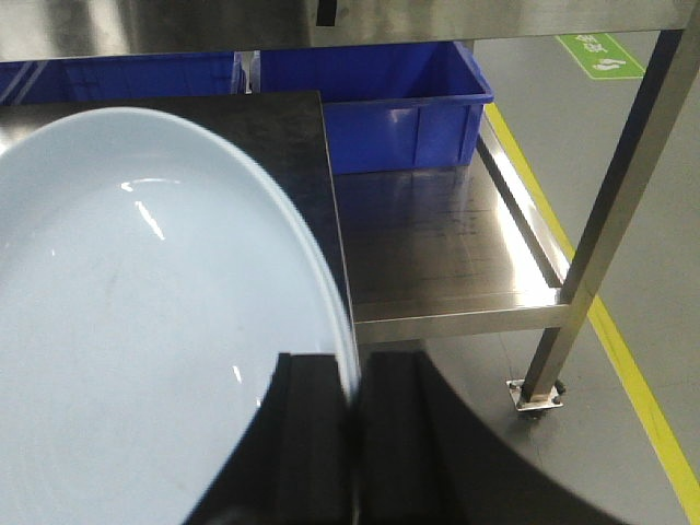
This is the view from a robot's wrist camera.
- Camera-to-spot at pixel (x=558, y=138) range, in cm? Just the number.
= 184.1
- Work out whether the steel shelf leg at (x=606, y=230) or the spot at pixel (x=178, y=470) is the more distant one.
= steel shelf leg at (x=606, y=230)
- What's the range from the camera to the spot at pixel (x=462, y=233), in cm? Just the number.
= 103.2
- i need the depth for the spot at pixel (x=181, y=455)
Measure in cm. Just the number.
= 17.6
- Estimate the camera's range to the spot at pixel (x=314, y=219). Measure in cm. Just the number.
= 41.9
- What's the z-distance of the spot at pixel (x=493, y=112) from the camera, in cm? Just the number.
= 197.2
